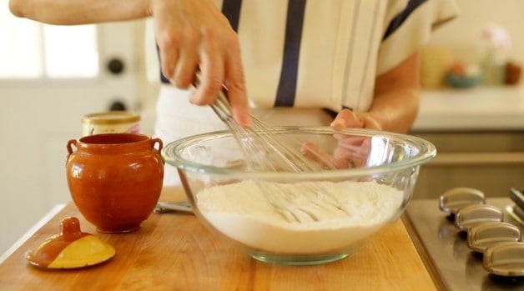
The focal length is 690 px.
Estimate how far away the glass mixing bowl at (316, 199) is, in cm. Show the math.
Edges: (163, 154), (436, 154)
Real span ≈ 25.6 cm
Span in pixels = 436 − 163 = 273 px
Distance = focal length × real span / span in pixels = 690 × 25.6 / 273 = 64.7 cm
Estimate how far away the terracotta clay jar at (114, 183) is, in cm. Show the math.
Edges: (114, 133), (114, 233)
Real span ≈ 10.6 cm
Span in pixels = 233 − 133 = 100 px
Distance = focal length × real span / span in pixels = 690 × 10.6 / 100 = 73.1 cm
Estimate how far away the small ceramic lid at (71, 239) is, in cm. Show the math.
Edges: (27, 255), (115, 254)
Real span ≈ 8.4 cm
Span in pixels = √((115 − 27)² + (255 − 254)²) = 88 px
Distance = focal length × real span / span in pixels = 690 × 8.4 / 88 = 65.9 cm
